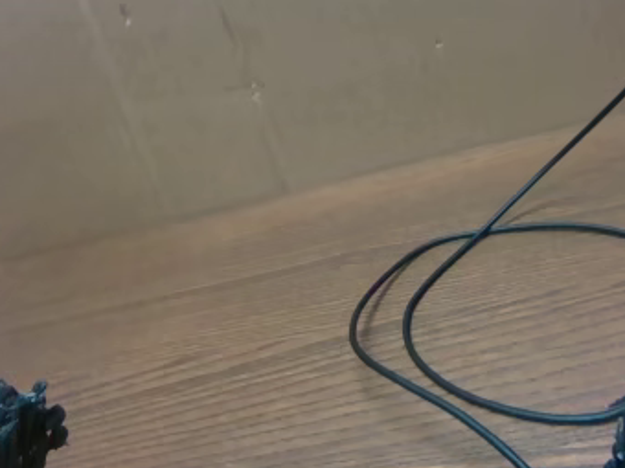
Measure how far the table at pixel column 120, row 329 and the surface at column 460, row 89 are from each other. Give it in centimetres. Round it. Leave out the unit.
39
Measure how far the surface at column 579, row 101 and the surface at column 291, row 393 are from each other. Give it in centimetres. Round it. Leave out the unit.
41
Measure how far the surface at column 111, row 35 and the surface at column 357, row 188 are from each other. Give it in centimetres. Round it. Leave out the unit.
30
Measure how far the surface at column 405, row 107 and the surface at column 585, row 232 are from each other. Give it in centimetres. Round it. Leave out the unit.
24
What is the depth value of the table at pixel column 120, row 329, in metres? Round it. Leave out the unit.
0.52
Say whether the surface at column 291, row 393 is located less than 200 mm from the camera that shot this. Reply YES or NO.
NO
